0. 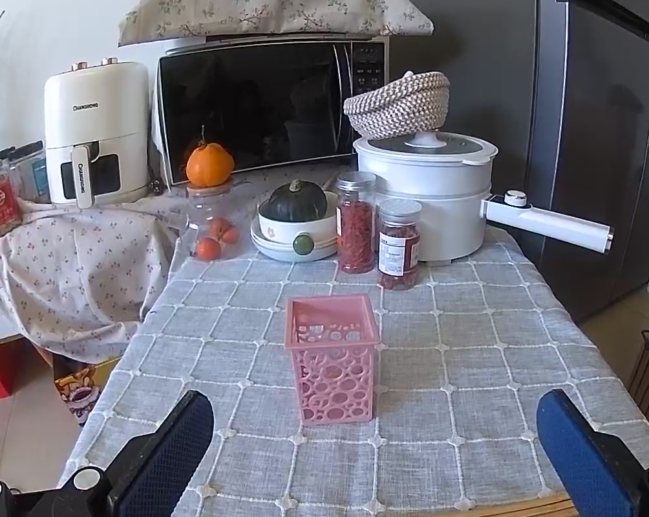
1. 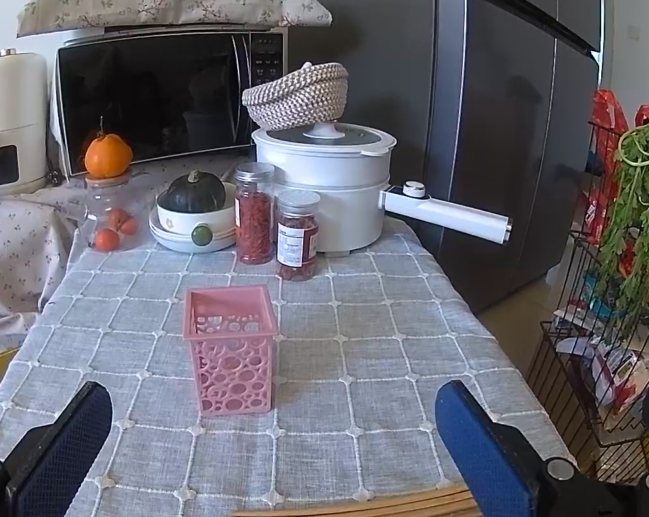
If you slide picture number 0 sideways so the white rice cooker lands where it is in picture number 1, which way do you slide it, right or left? left
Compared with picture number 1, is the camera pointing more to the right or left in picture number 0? left
